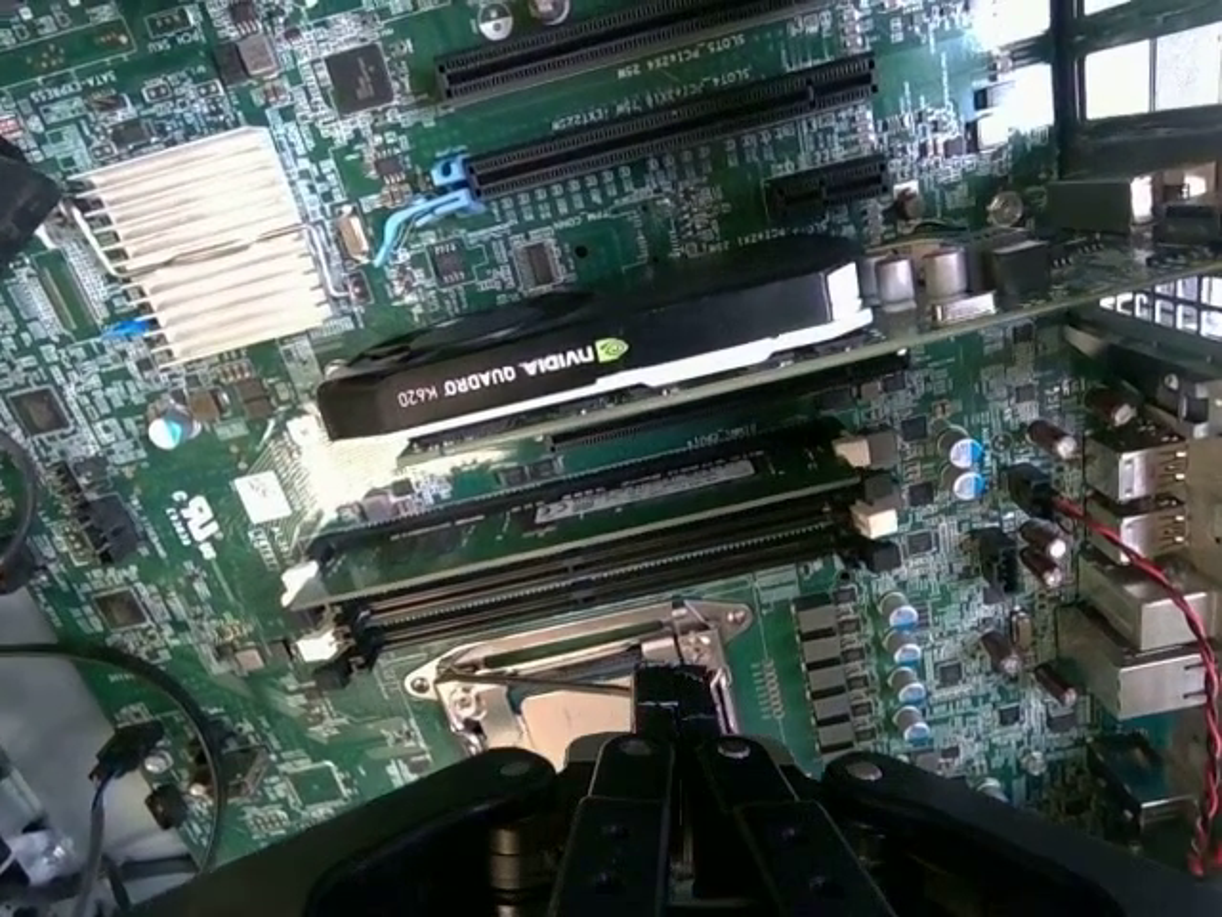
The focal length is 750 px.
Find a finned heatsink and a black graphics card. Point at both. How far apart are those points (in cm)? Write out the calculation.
Finned heatsink: pixel (197, 224), depth ~ 16.6 cm
Black graphics card: pixel (718, 314), depth ~ 11.3 cm
Gap across the image ~ 11.2 cm
Depth gap = 16.6 - 11.3 = 5.3 cm
Straight-line distance = sqrt(gap across the image**2 + depth gap**2) = sqrt(11.2**2 + 5.3**2) = 12.4 cm
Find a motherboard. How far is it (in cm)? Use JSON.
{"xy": [375, 533], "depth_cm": 19.9}
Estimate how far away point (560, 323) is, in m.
0.117
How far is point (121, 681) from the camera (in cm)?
22.1
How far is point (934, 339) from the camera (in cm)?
11.3
